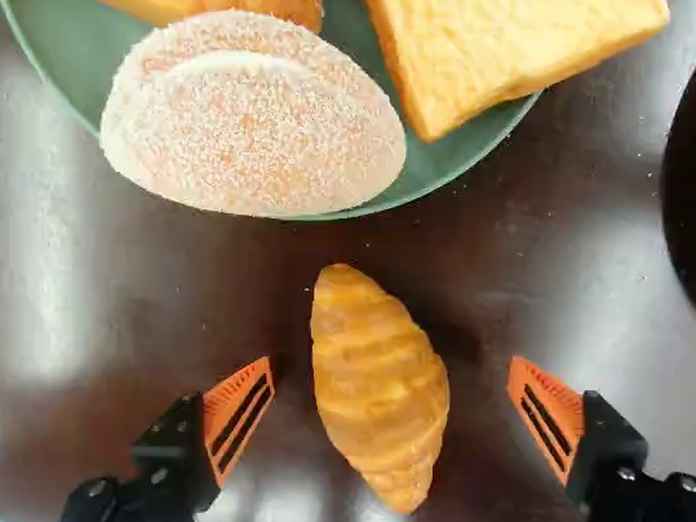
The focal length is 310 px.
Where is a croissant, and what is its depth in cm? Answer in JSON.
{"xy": [378, 388], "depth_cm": 14.1}
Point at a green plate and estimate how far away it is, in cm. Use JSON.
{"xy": [60, 61], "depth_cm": 12.4}
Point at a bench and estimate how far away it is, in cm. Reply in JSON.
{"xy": [134, 292], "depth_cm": 16.3}
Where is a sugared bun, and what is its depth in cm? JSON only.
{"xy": [256, 116], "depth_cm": 9.3}
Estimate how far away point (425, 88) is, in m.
0.123
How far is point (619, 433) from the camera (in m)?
0.105
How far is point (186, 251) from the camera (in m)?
0.160
